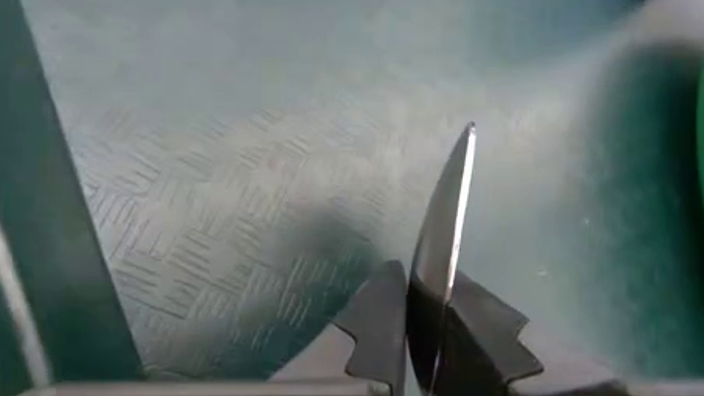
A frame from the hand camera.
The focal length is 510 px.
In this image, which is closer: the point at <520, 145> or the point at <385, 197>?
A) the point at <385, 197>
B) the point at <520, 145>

A)

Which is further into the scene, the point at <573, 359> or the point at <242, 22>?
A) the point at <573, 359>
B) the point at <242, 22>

B)

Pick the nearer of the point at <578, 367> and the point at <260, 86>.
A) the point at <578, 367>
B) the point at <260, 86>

A)

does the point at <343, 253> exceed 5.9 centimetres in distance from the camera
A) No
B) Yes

B)

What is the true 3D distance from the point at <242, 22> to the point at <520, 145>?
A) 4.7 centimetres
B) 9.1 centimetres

B)

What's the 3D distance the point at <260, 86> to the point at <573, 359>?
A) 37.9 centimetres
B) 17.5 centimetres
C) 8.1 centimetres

C)

